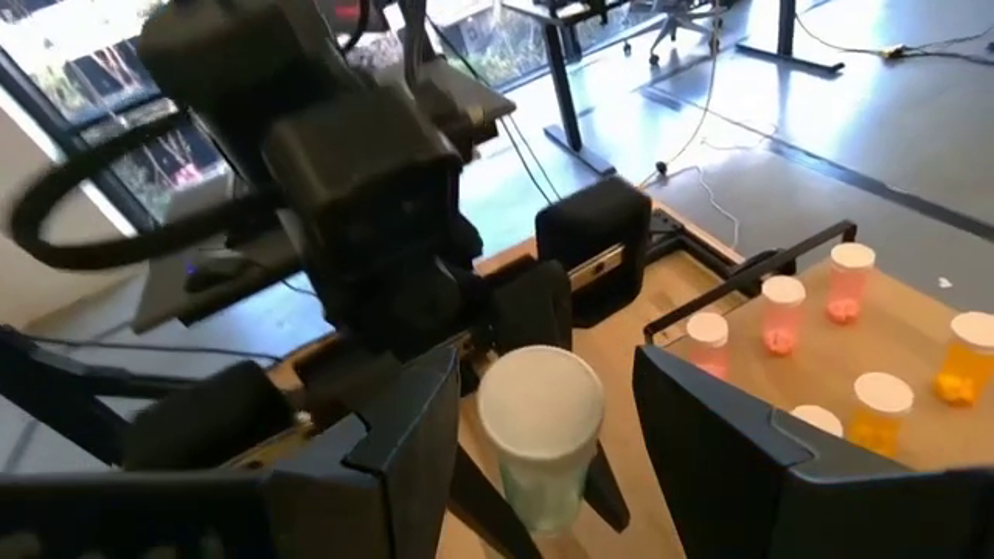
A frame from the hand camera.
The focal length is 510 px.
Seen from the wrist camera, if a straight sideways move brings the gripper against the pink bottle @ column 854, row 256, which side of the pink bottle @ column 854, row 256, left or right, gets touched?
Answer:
Left.
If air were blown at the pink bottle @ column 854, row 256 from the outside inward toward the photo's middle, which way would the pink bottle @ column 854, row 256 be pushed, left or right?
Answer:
Left.
